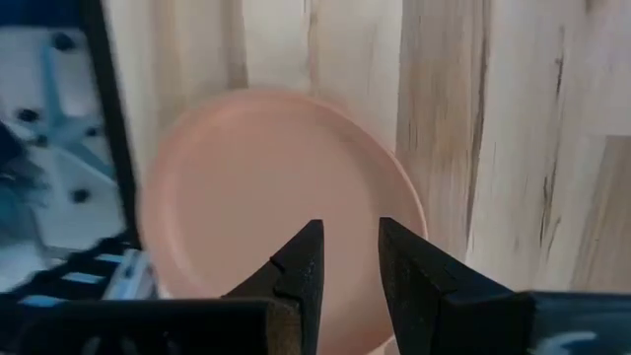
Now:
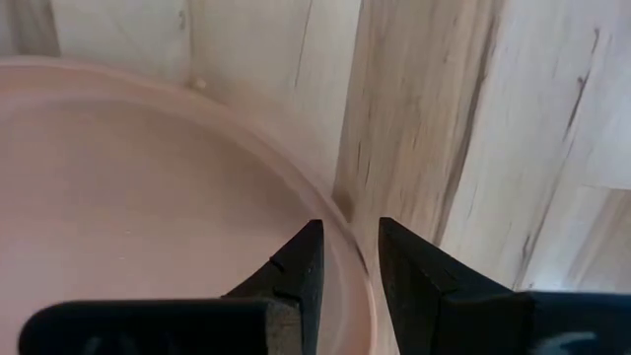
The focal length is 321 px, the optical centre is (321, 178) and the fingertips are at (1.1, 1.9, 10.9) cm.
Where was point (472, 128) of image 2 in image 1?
[484, 102]
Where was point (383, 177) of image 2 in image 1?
[427, 142]
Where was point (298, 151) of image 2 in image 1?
[372, 128]
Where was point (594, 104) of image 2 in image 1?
[573, 77]
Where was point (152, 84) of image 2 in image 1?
[292, 94]
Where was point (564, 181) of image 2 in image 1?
[565, 134]
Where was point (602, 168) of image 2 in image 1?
[596, 121]
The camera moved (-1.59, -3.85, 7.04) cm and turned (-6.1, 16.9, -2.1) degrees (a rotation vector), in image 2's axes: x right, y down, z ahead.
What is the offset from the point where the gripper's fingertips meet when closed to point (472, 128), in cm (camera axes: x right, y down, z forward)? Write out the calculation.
Match in image 1: (484, 102)
Lens distortion: small
Without the rotation = (484, 102) rotated by (6.1, -16.9, 2.1) degrees = (384, 78)
Shift in x = 384 - 472 = -88 px
Pixels from centre = 384 - 321 = 63 px
Depth = (focal length * move right - pixels from centre * move ahead) / shift = (321 * (-1.59) - 63 * 7.04) / (-88) = (-510.39 - 443.52) / (-88) = -953.91 / (-88) = 10.8 cm
Right of the camera = (x - centre x) * depth / focal length = (472 - 321) * 10.8 / 321 = 5.1 cm
Down from the camera = (y - centre y) * depth / focal length = (128 - 178) * 10.8 / 321 = -1.7 cm
Offset = (right, down, depth) - fingertips = (5.1, -1.7, 10.8) - (1.1, 1.9, 10.9) = (4.0, -3.6, -0.1) cm
Is that point where the fingertips would close? no
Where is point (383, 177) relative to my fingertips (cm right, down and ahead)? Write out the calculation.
Match in image 1: (427, 142)
Lens distortion: small
Without the rotation = (427, 142) rotated by (6.1, -16.9, 2.1) degrees = (331, 111)
Shift in y = 111 - 177 = -66 px
Pixels from centre = 111 - 178 = -67 px
Depth = (focal length * move down - pixels from centre * move ahead) / shift = (321 * (-3.85) - (-67) * 7.04) / (-66) = (-1235.85 - (-471.68)) / (-66) = -764.17 / (-66) = 11.6 cm
Right of the camera = (x - centre x) * depth / focal length = (383 - 321) * 11.6 / 321 = 2.2 cm
Down from the camera = (y - centre y) * depth / focal length = (177 - 178) * 11.6 / 321 = 0.0 cm
Offset = (right, down, depth) - fingertips = (2.2, 0.0, 11.6) - (1.1, 1.9, 10.9) = (1.1, -1.9, 0.7) cm
Is that point where the fingertips would close? maybe
